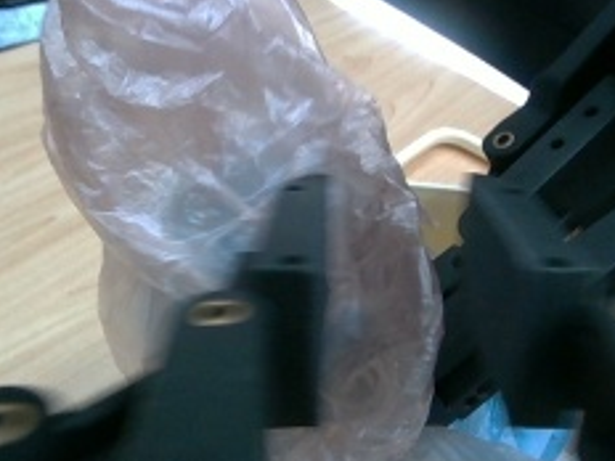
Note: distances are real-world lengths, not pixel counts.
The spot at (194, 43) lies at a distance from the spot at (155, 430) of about 9.1 cm.
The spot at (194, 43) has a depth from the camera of 12.5 cm.
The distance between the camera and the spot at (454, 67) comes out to 55.7 cm.
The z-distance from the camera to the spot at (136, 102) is 12.2 cm.
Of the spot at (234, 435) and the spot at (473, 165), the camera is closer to the spot at (234, 435).
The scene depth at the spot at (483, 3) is 68.7 cm.
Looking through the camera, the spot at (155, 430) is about 5.6 cm away.
